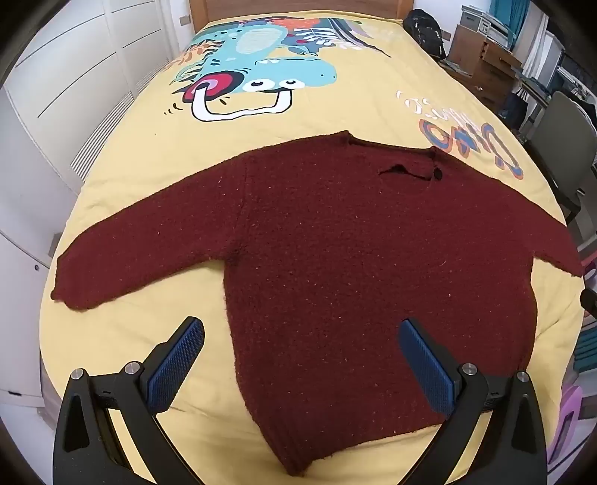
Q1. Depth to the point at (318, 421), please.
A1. The camera is 20.3 cm from the point at (318, 421).

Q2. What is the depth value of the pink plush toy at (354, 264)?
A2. I don't see the pink plush toy anywhere in the frame.

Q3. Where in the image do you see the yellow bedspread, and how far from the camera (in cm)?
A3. (149, 149), 41.3 cm

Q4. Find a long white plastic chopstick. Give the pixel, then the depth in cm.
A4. I can't spot any long white plastic chopstick.

